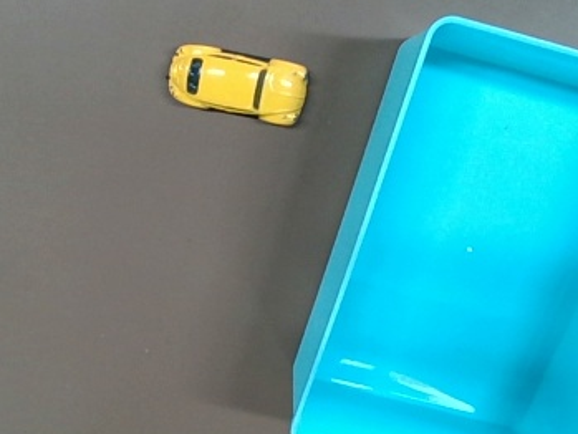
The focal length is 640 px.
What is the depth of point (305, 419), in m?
0.528
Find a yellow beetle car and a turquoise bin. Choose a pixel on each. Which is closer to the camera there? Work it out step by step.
Yellow beetle car: at (211, 78), depth ≈ 48.2 cm
Turquoise bin: at (535, 224), depth ≈ 53.8 cm
Comparison: 48.2 < 53.8
Closer: yellow beetle car
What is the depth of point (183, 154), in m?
0.533
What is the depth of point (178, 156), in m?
0.533
